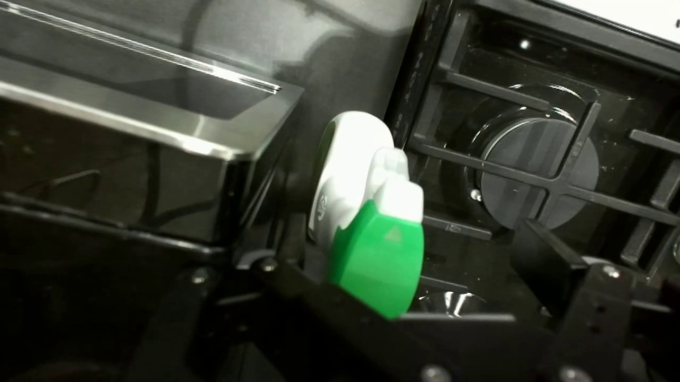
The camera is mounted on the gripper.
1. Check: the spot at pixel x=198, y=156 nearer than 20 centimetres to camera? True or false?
True.
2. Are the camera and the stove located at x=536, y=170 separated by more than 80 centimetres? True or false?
False.
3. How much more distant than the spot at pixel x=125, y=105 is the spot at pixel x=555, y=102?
26.2 centimetres.
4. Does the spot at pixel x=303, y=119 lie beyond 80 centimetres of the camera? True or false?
False.
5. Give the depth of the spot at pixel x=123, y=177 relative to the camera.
10.5 centimetres.
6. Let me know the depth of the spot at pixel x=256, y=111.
17.0 centimetres.
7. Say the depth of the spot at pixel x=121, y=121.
10.1 centimetres.
